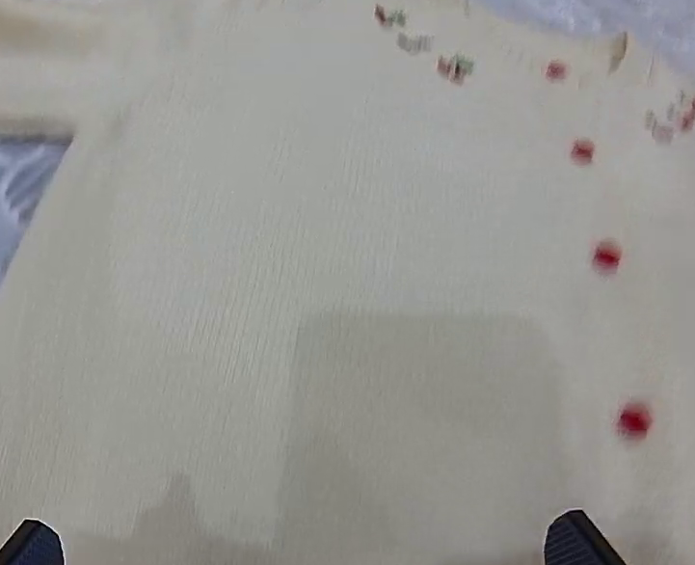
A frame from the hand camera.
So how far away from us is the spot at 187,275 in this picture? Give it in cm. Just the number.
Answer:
21.6
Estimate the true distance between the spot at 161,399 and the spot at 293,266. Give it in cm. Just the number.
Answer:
7.3
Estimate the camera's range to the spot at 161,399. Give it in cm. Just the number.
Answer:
18.4
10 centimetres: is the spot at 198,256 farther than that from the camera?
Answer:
Yes
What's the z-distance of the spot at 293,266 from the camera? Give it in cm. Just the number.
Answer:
22.7
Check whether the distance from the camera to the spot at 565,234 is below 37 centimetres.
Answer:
Yes
